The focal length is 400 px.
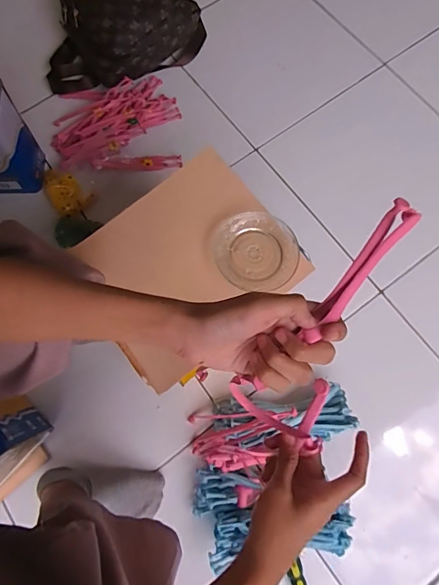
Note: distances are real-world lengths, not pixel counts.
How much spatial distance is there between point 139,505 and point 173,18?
3.019 ft

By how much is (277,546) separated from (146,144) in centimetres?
72.2

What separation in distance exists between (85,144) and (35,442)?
0.572 meters

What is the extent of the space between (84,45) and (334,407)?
0.882m

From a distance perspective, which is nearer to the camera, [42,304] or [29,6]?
[42,304]

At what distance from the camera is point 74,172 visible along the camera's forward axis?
2.589ft

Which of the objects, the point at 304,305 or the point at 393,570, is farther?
the point at 393,570

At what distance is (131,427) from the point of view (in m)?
0.736

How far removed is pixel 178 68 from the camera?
0.871 meters

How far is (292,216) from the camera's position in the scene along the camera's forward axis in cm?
89.6

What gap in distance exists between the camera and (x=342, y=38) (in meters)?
0.908

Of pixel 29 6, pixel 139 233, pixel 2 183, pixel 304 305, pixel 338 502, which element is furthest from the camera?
pixel 29 6

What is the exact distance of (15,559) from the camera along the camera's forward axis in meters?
0.384

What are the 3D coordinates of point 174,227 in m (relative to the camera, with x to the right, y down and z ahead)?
(-0.068, -0.098, 0.571)

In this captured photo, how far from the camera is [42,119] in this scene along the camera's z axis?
828 mm

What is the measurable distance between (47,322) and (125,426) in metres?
0.490

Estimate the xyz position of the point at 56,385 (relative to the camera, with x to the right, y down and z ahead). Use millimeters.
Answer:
(-301, 166, 716)

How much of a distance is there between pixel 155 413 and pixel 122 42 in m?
0.734

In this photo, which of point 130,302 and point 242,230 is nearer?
point 130,302

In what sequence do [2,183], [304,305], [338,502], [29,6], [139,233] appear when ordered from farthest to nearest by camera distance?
[29,6] → [2,183] → [139,233] → [338,502] → [304,305]

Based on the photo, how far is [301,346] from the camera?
29.8 centimetres

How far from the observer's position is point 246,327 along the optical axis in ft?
0.960

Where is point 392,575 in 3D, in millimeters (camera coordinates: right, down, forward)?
(271, 450, 744)
